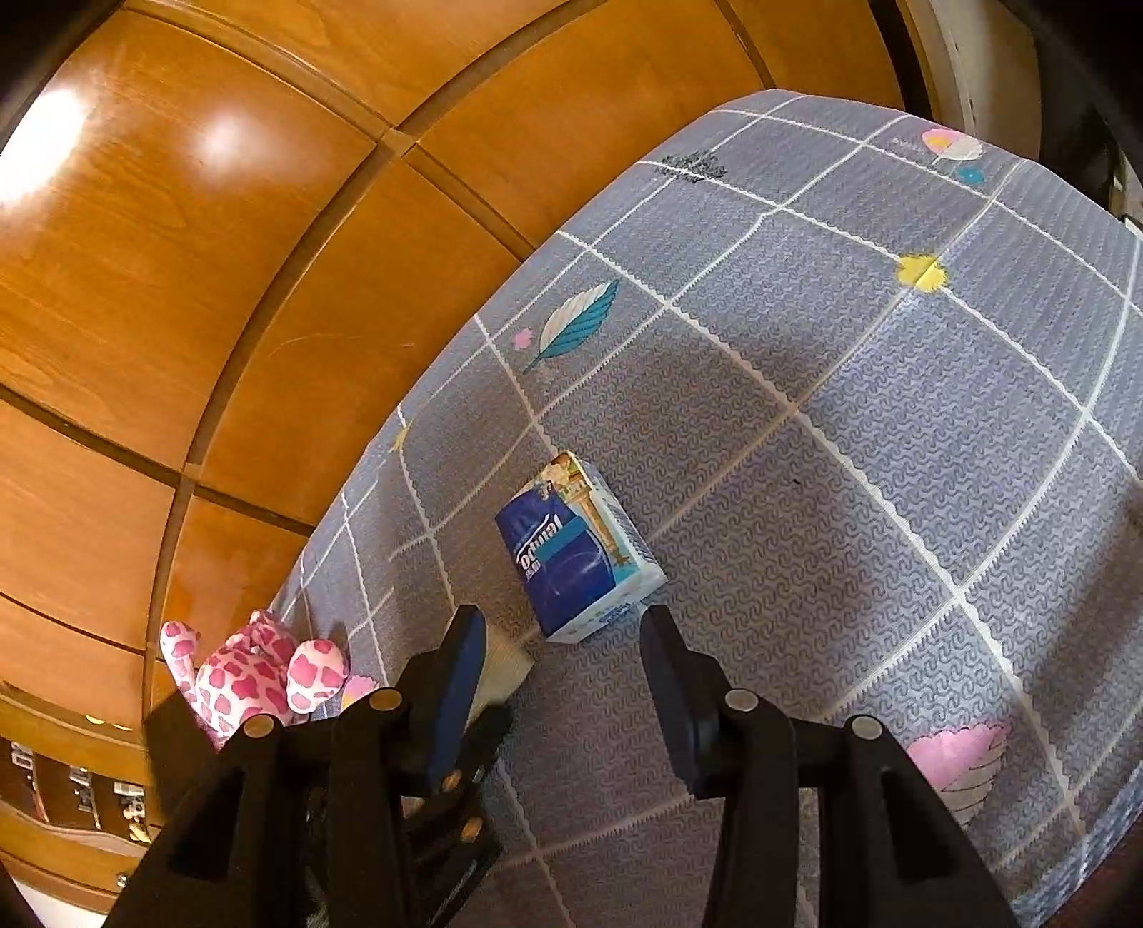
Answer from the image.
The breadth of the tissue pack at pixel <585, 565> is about 55 mm.
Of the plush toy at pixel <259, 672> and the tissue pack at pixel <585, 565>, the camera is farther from the plush toy.
